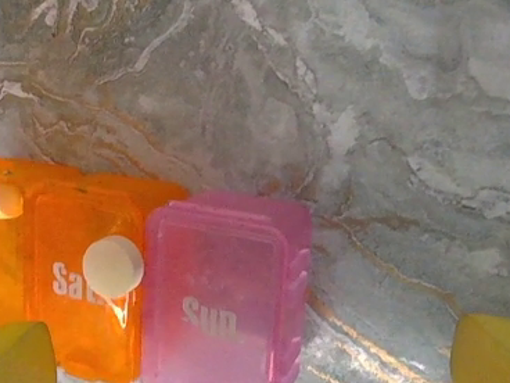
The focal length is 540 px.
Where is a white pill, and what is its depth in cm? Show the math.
Position in the image: (111, 262)
Edges: (99, 241), (126, 293)
Size in the image = sqrt((126 - 99)^2 + (293 - 241)^2) = 59 px
Actual size: about 1.1 cm
Depth = focal length * actual size / size in the image = 540 * 1.1 / 59 = 10.1 cm
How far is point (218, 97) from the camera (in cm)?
11.8
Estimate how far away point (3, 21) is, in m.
0.138
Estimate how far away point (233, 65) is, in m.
0.116
